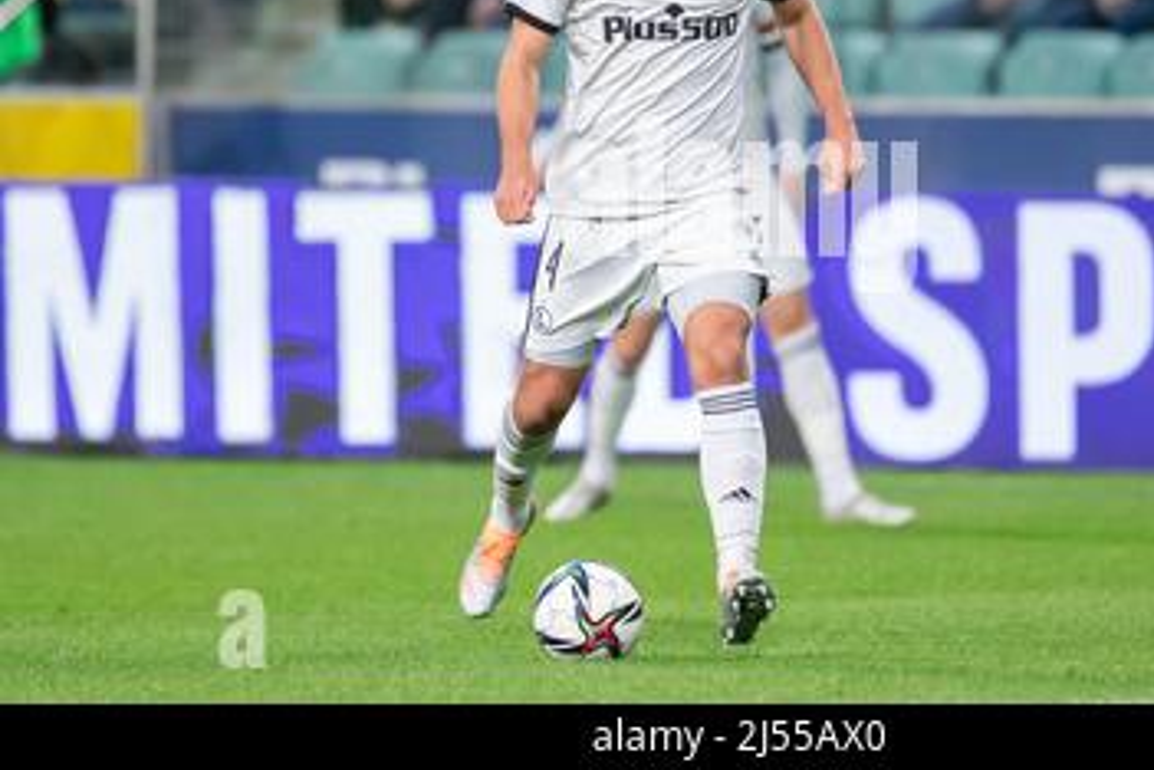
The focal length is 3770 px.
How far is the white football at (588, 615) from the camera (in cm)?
908.6
